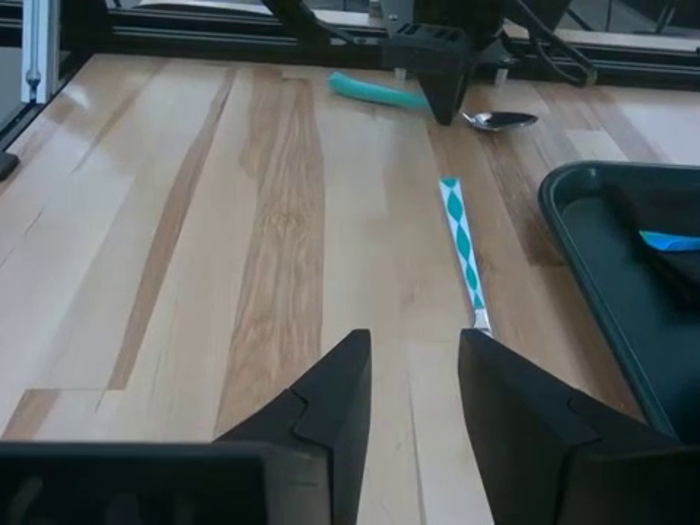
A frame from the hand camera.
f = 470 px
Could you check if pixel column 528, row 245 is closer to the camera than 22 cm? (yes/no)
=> No
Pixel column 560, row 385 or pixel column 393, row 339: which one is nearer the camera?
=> Pixel column 560, row 385
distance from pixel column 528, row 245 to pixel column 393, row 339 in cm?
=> 12.5 cm
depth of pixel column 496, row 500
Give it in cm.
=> 8.2 cm
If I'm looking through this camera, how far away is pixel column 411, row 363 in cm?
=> 23.7 cm
